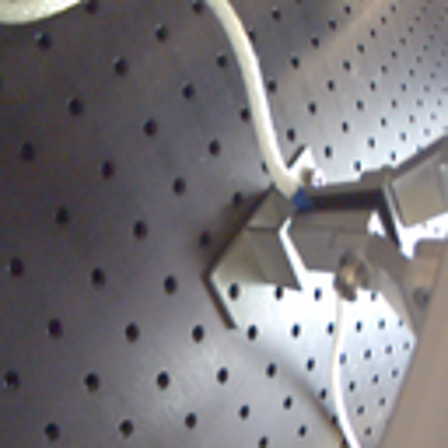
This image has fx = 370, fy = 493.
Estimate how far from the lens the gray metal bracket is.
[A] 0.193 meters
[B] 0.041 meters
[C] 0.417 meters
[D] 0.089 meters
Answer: A
